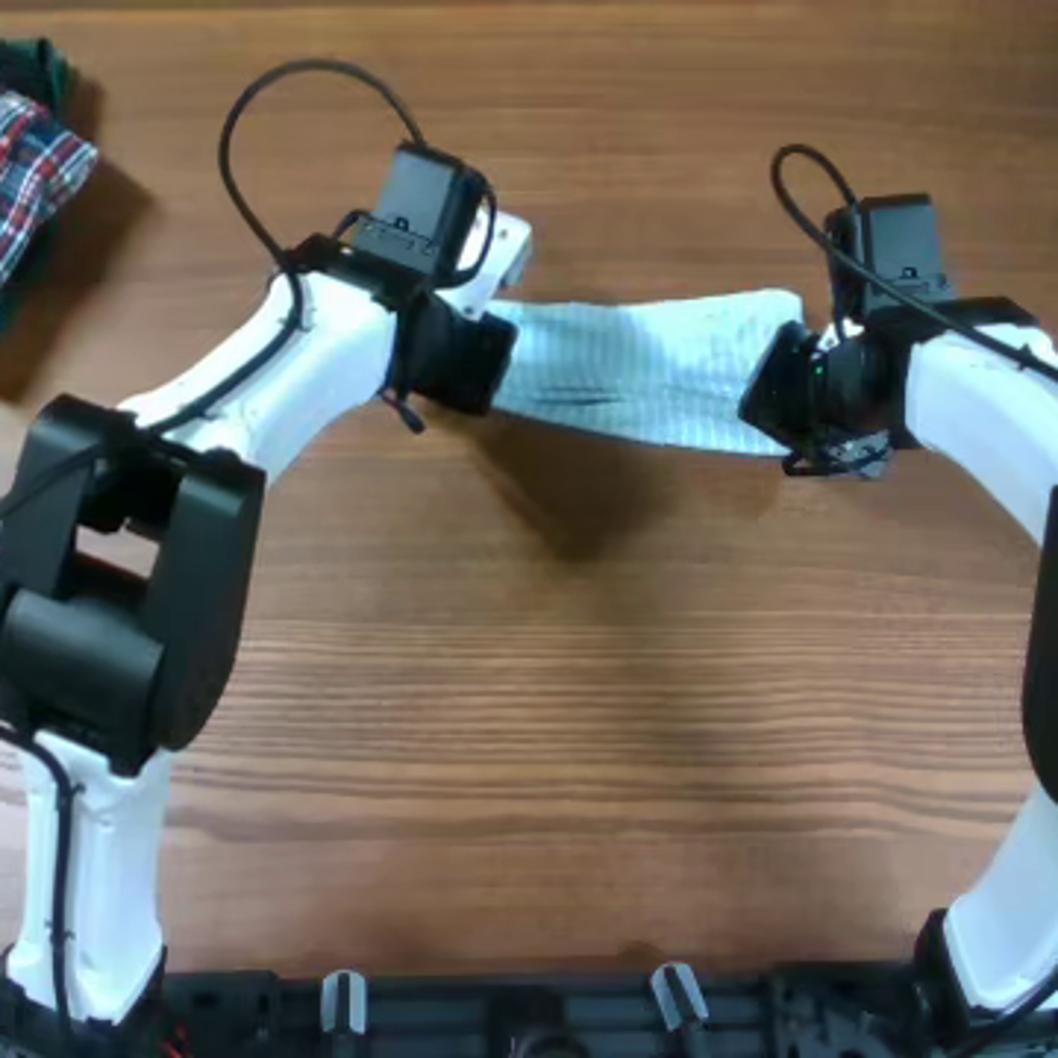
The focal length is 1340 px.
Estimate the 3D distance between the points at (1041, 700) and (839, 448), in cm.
35.6
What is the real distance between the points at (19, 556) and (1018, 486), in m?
0.418
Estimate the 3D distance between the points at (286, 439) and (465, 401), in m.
0.280
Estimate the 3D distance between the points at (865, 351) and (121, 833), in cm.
43.4
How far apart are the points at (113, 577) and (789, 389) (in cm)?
48.0
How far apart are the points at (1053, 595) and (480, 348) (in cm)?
43.9
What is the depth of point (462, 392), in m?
0.864
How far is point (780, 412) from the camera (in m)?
0.856
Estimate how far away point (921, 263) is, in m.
0.742
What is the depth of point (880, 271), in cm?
74.2
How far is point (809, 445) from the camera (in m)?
0.862
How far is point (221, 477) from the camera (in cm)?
51.4
